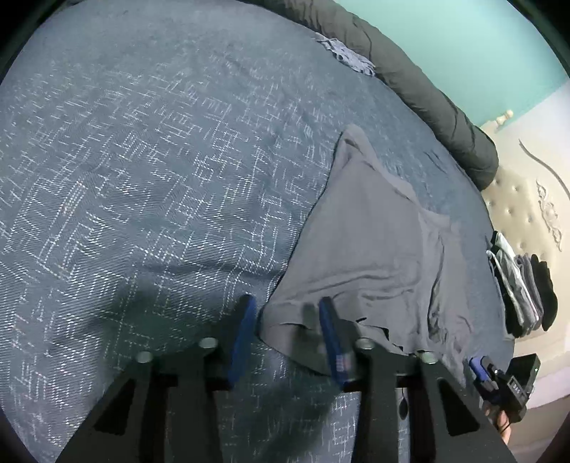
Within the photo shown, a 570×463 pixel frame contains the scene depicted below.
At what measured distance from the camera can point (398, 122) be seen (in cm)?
43.2

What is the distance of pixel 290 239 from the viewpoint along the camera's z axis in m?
0.142

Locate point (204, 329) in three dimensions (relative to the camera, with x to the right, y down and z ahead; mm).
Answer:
(-39, 41, 96)

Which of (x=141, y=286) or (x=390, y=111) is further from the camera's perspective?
(x=390, y=111)

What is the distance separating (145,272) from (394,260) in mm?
205

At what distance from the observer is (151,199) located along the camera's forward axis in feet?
0.332

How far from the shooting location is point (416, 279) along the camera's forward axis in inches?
8.33

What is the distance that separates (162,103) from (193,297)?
5.48 inches

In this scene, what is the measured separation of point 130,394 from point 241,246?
0.094 m

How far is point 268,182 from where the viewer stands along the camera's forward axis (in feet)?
0.482

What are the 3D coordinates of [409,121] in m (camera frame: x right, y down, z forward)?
(0.383, -0.377, 0.527)

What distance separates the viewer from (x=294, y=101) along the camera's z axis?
7.96 inches

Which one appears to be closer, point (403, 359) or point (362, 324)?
point (403, 359)

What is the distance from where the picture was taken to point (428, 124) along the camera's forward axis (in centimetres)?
68.0

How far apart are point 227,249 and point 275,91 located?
7.17 inches

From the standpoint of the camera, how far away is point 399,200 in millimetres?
245

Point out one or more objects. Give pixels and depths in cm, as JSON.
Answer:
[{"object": "rolled duvet", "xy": [428, 93], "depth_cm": 58.9}, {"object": "blue patterned bedspread", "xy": [160, 171], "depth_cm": 10.8}, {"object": "grey fabric garment", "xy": [378, 249], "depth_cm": 18.9}]
